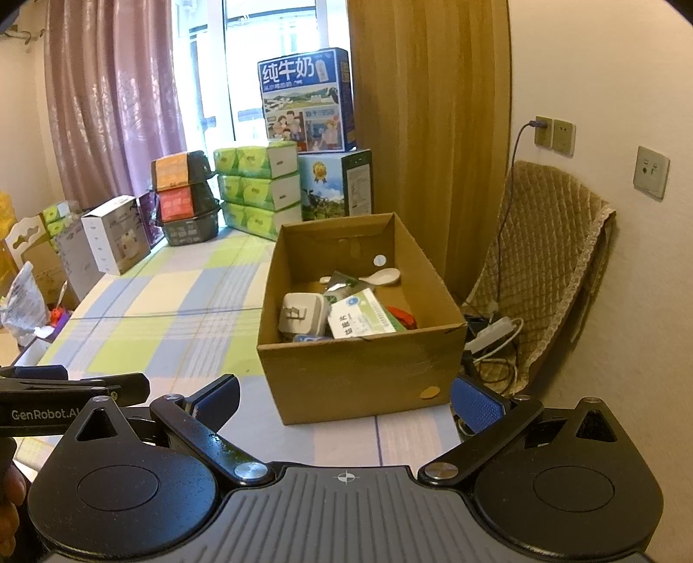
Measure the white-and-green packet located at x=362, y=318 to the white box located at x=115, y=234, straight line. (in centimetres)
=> approx. 72.7 cm
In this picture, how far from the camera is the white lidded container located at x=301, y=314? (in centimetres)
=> approx. 42.9 cm
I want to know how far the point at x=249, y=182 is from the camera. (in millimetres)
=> approx. 775 mm
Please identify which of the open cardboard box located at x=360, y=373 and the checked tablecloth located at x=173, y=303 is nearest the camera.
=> the open cardboard box
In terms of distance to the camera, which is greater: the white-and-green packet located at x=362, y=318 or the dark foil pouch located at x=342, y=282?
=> the dark foil pouch
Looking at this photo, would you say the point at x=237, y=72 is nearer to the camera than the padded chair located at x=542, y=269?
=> no
